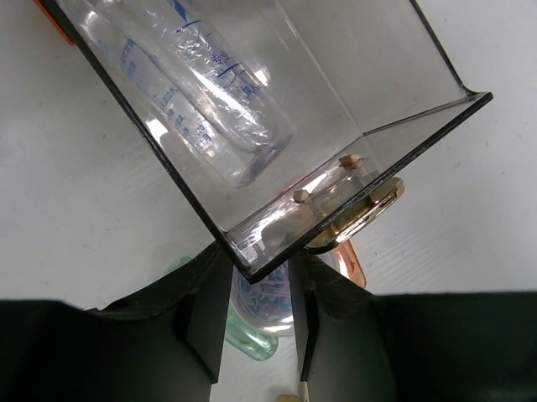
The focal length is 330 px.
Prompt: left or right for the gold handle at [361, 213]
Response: right

